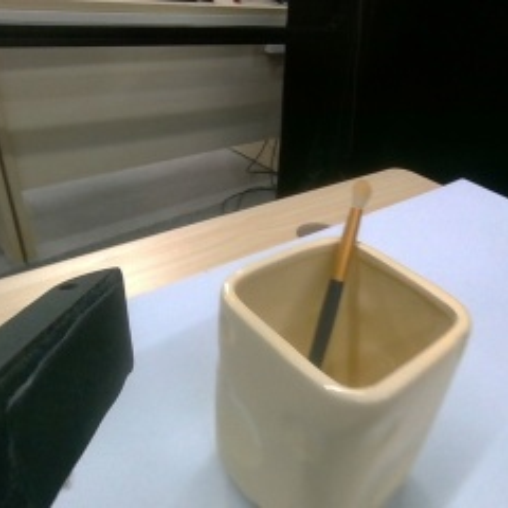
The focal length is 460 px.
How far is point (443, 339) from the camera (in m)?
0.17
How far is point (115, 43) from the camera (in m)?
0.90
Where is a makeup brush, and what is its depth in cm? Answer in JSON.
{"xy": [333, 301], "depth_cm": 21.5}
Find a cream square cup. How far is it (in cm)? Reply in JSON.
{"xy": [320, 428], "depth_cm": 15.1}
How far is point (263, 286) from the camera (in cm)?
20.0
